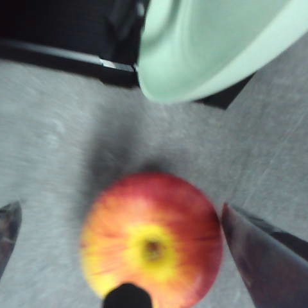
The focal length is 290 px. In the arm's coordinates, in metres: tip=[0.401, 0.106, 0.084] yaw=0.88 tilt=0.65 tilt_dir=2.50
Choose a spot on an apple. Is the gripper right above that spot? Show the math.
Apple: pixel (151, 240)
Where the gripper would land: (122, 209)
Offset right in the image ≈ 0.013 m
Offset up in the image ≈ -0.014 m
Image right, in the arm's axes = (cos(yaw), sin(yaw)) = (cos(0.88), sin(0.88)) = (0.637, 0.771)
Image up, in the arm's axes = (-sin(yaw), cos(yaw)) = (-0.771, 0.637)
Move = offset right × image right + offset up × image up = 0.013 × (0.637, 0.771) + (-0.014) × (-0.771, 0.637) = (0.019, 0.001) m
Target = tip + move = (0.401, 0.106) + (0.019, 0.001) = (0.420, 0.107) m
Distance to move = √(0.019² + 0.001²) = 0.019 m
Lined up (within 0.02 m)? 0.019 < 0.02, so yes
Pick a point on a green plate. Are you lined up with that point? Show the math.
Green plate: pixel (214, 44)
Where the gripper would land: (122, 209)
Offset right in the image ≈ 0.042 m
Offset up in the image ≈ 0.075 m
Image right, in the arm's axes = (cos(yaw), sin(yaw)) = (cos(0.88), sin(0.88)) = (0.637, 0.771)
Image up, in the arm's axes = (-sin(yaw), cos(yaw)) = (-0.771, 0.637)
Move = offset right × image right + offset up × image up = 0.042 × (0.637, 0.771) + 0.075 × (-0.771, 0.637) = (-0.031, 0.080) m
Target = tip + move = (0.401, 0.106) + (-0.031, 0.080) = (0.370, 0.186) m
Distance to move = √((-0.031)² + 0.080²) = 0.086 m
Lined up (within 0.02 m)? 0.086 ≥ 0.02, so no
